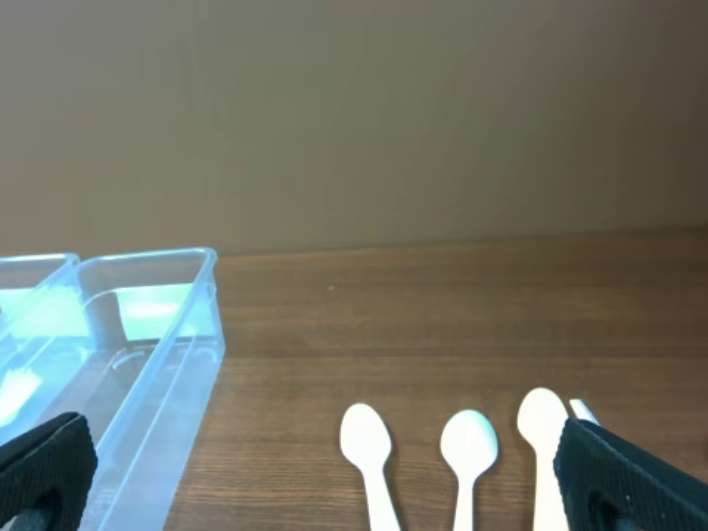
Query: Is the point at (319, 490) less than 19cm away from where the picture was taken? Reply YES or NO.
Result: NO.
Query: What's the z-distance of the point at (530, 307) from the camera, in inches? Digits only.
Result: 18.7
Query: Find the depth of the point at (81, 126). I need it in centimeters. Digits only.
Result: 57.3
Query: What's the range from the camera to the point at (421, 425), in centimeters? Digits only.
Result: 34.5
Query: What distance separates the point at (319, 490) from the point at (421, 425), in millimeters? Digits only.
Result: 87
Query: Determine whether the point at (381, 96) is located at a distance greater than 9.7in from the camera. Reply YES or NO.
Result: YES.
